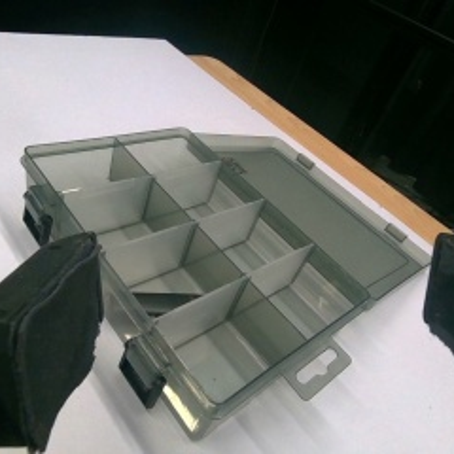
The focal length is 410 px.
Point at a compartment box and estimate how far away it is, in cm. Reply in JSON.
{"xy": [252, 258], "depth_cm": 30.5}
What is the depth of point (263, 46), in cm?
152.8
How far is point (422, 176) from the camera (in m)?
1.837
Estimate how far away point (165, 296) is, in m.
0.243
